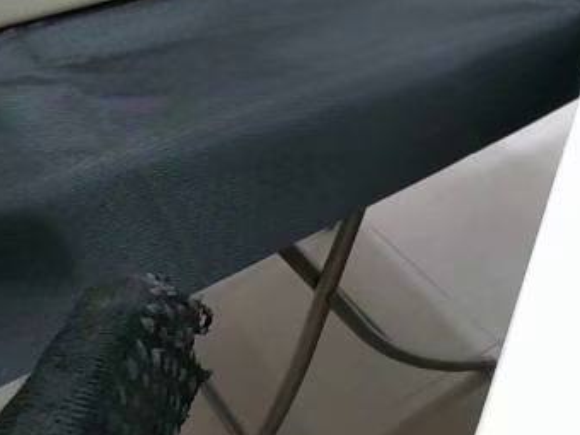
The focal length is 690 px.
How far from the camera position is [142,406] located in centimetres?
7.6

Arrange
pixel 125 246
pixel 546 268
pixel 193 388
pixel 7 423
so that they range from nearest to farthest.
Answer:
pixel 7 423 < pixel 193 388 < pixel 546 268 < pixel 125 246

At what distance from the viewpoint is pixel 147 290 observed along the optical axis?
0.088 metres

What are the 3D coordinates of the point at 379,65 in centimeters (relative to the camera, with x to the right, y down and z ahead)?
(3.3, -5.5, 25.4)

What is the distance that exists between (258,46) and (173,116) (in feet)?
0.167

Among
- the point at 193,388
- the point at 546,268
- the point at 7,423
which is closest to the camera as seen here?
the point at 7,423

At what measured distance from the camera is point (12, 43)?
26.3 centimetres

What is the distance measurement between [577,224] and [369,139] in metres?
0.100

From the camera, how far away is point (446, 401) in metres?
0.906

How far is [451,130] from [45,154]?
13.7 centimetres

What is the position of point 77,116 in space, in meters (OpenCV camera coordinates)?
(-0.068, -0.032, 0.230)

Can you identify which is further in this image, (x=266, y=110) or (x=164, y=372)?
(x=266, y=110)

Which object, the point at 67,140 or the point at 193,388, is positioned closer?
the point at 193,388

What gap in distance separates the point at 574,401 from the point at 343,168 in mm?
126

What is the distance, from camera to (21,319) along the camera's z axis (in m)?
0.182

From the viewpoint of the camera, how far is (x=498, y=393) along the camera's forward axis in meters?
0.126

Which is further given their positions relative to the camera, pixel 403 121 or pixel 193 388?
pixel 403 121

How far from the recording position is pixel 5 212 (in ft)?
0.643

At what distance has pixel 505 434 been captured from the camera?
0.383ft

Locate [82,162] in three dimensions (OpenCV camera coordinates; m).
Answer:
(-0.061, -0.016, 0.212)

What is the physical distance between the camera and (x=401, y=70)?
9.94 inches

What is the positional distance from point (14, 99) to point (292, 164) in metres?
0.095

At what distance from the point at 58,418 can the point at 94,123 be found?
17.4 cm
